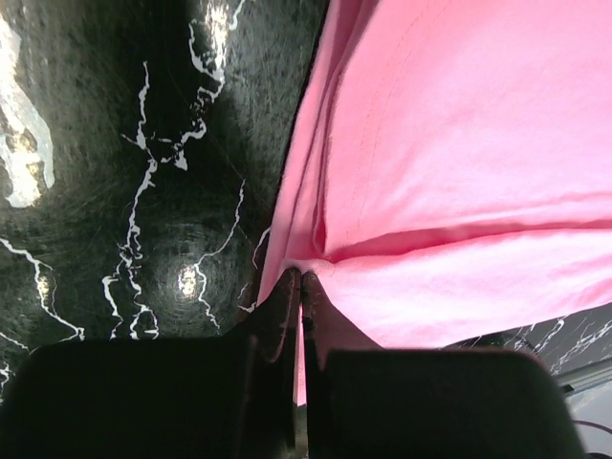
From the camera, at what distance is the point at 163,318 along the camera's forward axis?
0.531 feet

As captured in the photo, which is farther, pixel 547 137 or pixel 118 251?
pixel 547 137

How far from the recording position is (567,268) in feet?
0.879

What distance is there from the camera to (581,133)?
0.186 meters

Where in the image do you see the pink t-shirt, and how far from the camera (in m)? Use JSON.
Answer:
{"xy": [459, 172], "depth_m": 0.170}

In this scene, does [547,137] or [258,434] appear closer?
[258,434]

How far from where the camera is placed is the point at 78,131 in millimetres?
104

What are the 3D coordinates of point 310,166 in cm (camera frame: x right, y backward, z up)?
(0.1, -14.0, 2.5)

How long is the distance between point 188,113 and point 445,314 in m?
0.203

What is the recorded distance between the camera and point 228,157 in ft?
0.415

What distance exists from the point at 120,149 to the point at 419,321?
0.198 meters

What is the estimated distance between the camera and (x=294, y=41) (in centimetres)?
11.1

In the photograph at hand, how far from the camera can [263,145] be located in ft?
0.423

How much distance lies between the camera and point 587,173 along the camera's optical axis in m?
0.209

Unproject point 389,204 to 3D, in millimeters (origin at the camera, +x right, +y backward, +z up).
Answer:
(36, -165, 13)

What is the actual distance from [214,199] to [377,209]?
71 millimetres

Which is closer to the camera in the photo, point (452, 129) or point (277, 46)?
point (277, 46)

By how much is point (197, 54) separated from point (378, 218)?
0.100 m
